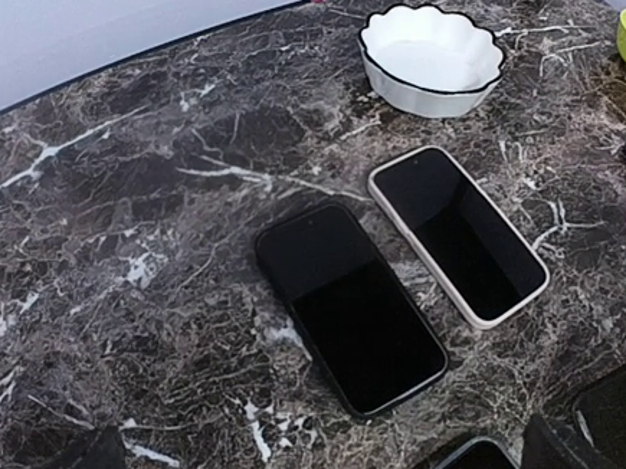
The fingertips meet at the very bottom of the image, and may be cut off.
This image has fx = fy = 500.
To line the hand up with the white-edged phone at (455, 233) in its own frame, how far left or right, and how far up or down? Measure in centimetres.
Right 10.0 centimetres, then down 8.1 centimetres.
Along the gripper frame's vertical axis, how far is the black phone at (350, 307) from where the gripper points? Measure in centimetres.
Down 10.8 centimetres.
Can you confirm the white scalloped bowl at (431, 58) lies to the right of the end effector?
Yes.
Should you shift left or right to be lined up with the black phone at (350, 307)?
Right.
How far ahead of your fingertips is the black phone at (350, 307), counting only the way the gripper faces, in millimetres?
199 millimetres.
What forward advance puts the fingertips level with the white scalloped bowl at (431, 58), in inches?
16.7 inches.
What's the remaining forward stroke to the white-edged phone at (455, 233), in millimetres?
248 millimetres.
